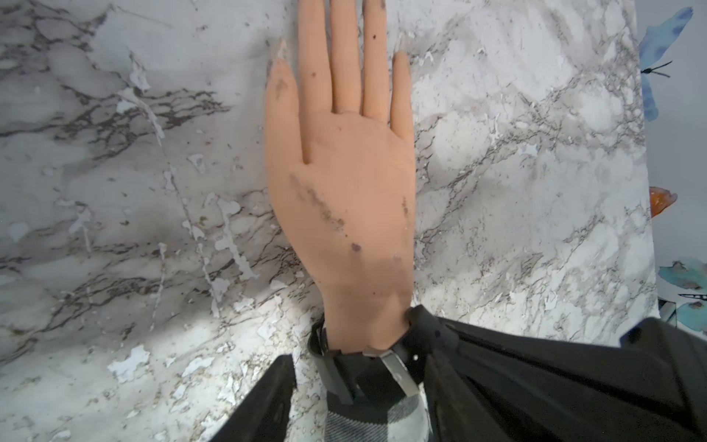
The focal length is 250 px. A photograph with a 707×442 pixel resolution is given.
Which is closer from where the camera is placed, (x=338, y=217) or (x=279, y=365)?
(x=279, y=365)

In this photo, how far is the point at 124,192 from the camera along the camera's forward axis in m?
0.12

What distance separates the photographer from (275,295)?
14.7 centimetres

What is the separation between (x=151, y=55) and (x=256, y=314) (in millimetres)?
133

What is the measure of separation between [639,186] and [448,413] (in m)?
0.53

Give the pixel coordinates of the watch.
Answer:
(336, 369)

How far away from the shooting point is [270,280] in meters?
0.14

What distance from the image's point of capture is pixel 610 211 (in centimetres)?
33.9

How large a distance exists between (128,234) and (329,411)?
0.414 ft

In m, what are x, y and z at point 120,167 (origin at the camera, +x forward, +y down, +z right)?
(0.115, -0.025, -0.109)

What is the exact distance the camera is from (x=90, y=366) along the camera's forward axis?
4.40 inches

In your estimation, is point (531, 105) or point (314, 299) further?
point (531, 105)

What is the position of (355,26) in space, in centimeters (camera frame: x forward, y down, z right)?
(13.3, -10.0, 0.0)

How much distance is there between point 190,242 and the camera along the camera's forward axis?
12.8 cm

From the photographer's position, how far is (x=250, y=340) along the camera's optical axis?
141 mm

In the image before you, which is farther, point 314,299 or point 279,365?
point 314,299

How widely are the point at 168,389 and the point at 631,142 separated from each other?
59.0cm

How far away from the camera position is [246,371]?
5.54 inches
